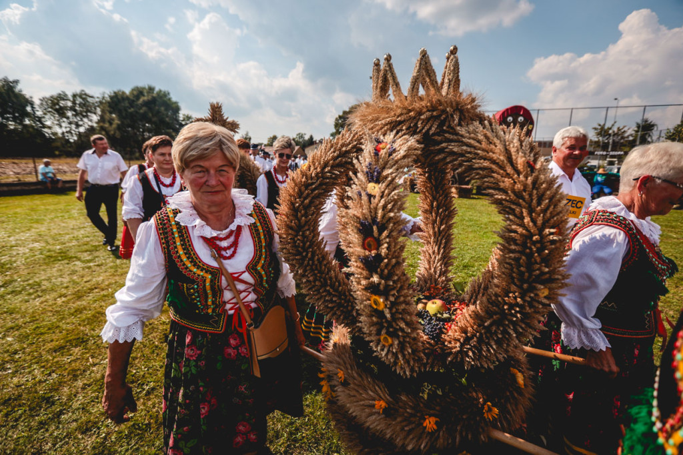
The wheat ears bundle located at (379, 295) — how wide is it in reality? Just about 2.8 feet.
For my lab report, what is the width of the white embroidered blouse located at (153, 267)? Just about 1.5 feet.
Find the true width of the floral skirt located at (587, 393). That'd be about 1.7 feet.
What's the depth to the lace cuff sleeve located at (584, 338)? Looks like 4.2 feet.
